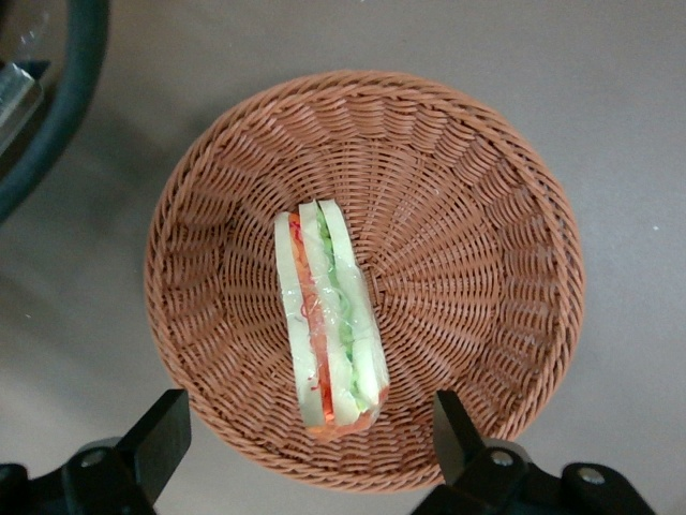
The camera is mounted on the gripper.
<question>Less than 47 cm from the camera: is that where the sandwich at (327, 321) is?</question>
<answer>yes</answer>
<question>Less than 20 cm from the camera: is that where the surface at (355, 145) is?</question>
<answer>no</answer>
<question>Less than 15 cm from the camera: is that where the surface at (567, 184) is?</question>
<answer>no</answer>
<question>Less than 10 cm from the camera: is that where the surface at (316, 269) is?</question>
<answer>no</answer>
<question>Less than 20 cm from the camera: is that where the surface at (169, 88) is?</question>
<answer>no</answer>
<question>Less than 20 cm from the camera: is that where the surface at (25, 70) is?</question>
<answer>no</answer>
